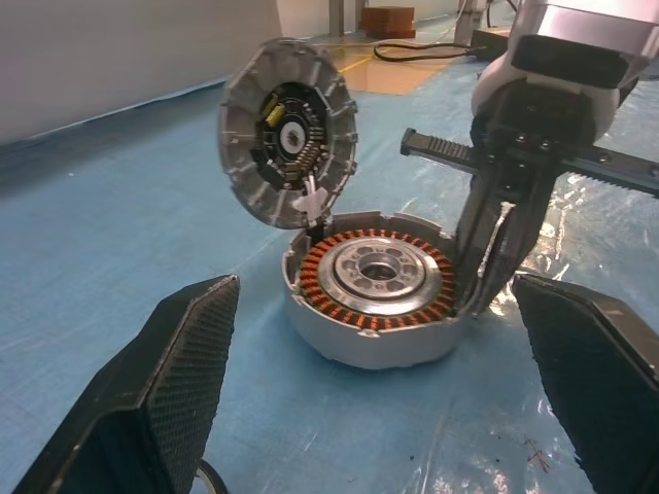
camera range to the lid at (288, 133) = 0.187 meters
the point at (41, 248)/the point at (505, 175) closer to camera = the point at (505, 175)
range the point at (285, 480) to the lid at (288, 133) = 0.144 meters
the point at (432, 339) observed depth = 0.168 meters
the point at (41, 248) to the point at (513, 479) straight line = 0.320 meters
